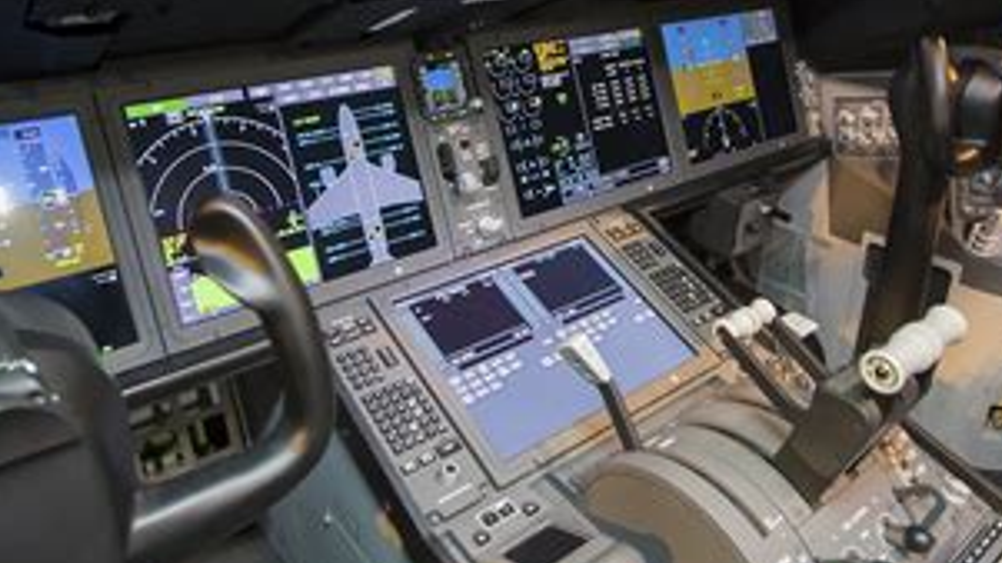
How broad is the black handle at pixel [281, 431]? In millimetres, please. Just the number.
131
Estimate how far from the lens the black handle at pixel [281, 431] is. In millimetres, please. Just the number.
625
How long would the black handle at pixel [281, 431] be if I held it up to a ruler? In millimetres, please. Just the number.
192
